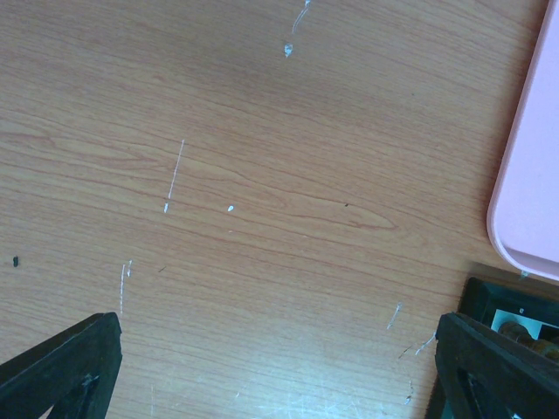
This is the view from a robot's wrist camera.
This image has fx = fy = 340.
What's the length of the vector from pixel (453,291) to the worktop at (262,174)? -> 150 mm
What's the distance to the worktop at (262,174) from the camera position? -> 216 mm
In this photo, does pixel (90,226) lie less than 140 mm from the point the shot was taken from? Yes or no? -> No
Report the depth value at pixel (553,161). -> 228 mm
